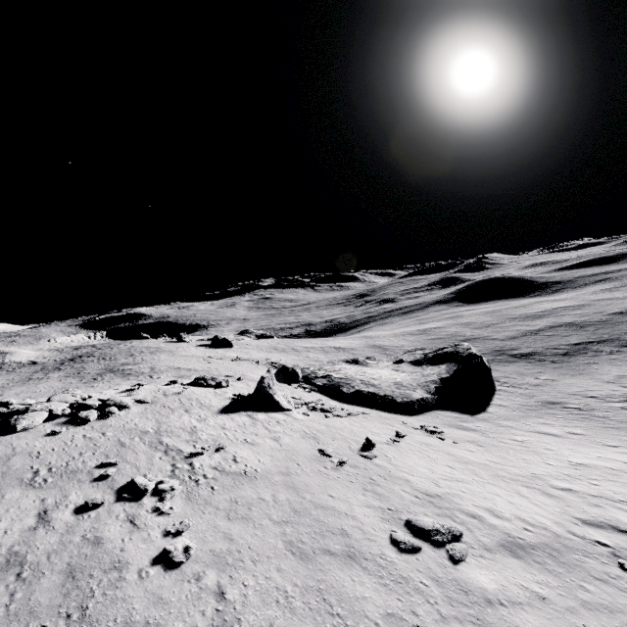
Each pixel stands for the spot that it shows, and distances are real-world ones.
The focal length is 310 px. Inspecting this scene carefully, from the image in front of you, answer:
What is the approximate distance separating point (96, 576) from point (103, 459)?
6612 millimetres

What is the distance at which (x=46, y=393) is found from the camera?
32.3 m

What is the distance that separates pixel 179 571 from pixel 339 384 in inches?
1081

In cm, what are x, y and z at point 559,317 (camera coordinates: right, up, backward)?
(5551, -99, -7062)

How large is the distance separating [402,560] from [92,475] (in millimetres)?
13044

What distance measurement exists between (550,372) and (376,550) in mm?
44054

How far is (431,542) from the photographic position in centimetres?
1170

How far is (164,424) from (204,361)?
30.8 m

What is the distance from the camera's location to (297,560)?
10.3m

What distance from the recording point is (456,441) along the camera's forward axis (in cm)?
2289

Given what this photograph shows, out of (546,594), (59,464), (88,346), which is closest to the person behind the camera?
(546,594)

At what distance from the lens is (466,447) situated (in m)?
22.0

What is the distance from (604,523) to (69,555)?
20.8 m

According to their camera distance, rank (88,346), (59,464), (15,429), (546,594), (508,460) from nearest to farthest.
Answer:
(546,594)
(59,464)
(15,429)
(508,460)
(88,346)

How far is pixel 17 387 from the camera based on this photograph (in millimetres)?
39062

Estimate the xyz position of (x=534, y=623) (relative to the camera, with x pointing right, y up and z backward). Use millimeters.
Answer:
(6221, -8732, -8828)

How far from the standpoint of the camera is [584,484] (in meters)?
16.9

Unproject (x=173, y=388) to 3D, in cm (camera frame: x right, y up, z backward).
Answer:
(-1161, -623, -2606)

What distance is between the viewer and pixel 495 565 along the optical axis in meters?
10.8

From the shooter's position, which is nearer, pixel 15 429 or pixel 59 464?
pixel 59 464

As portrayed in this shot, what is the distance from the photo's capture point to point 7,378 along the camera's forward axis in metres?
48.3

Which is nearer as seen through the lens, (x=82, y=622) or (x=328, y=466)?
(x=82, y=622)

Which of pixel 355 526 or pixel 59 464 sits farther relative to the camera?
pixel 59 464
